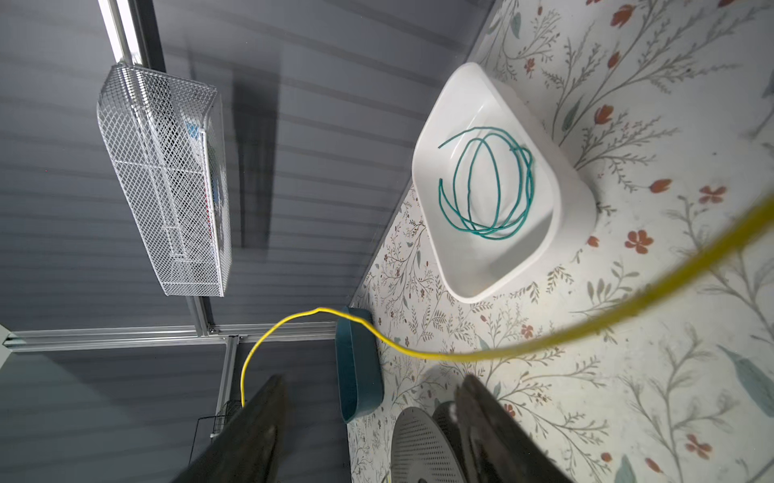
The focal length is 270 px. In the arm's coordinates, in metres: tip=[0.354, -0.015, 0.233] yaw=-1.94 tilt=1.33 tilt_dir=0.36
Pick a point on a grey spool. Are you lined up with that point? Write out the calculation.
Grey spool: at (423, 461)
Going straight down, the gripper lands at: (704, 365)
Offset right in the image ≈ -0.254 m
Offset up in the image ≈ -0.117 m
Image right, in the arm's axes = (cos(yaw), sin(yaw)) = (cos(-1.94), sin(-1.94)) = (-0.361, -0.933)
Image up, in the arm's axes = (-sin(yaw), cos(yaw)) = (0.933, -0.361)
Move = offset right × image right + offset up × image up = -0.254 × (-0.361, -0.933) + (-0.117) × (0.933, -0.361) = (-0.017, 0.279) m
Goal = tip + move = (0.354, -0.015) + (-0.017, 0.279) = (0.337, 0.264) m
Length of the move = √((-0.017)² + 0.279²) = 0.280 m
Lined up (within 0.02 m)? 0.280 ≥ 0.02, so no
